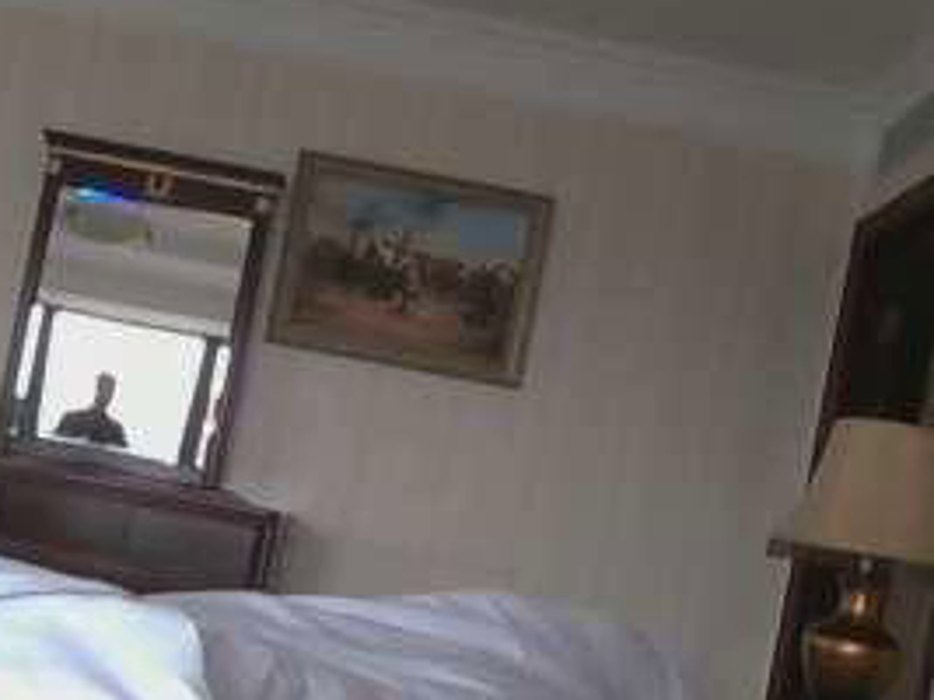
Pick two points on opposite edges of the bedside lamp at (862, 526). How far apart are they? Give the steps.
True size ≈ 56.2 cm
Endpoints: (843, 422), (891, 680)
Size in the image = √((891 - 843)² + (680 - 422)²) = 262 px
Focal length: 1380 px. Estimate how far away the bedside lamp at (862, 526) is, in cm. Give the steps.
Depth = focal length × true size / size in the image = 1380 × 56.2 / 262 = 296.0 cm
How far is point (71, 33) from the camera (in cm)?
426.5
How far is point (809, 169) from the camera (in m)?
4.307
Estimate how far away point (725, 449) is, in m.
4.294
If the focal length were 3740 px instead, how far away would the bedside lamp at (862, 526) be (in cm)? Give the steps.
Depth = focal length × true size / size in the image = 3740 × 56.2 / 262 = 802.2 cm
